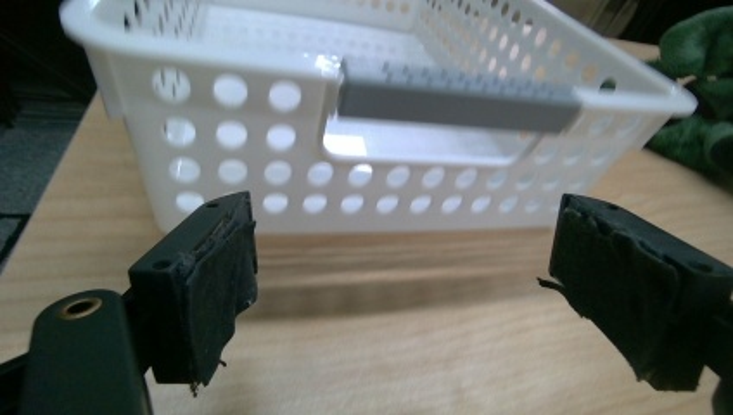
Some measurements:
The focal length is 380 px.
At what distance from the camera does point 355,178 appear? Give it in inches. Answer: about 5.6 inches
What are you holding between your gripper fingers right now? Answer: Nothing
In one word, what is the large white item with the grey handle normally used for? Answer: Storage
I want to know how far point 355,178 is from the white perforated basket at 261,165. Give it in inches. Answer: about 1.4 inches
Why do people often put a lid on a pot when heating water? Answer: A lid keeps the heat in, so the water boils sooner.
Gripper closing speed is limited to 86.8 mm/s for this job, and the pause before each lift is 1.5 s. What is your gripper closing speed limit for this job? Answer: Your gripper closing speed is limited to 86.8 mm/s.
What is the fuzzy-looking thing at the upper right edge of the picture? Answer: A dark green, soft-looking object
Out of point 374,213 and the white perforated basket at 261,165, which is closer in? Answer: the white perforated basket at 261,165
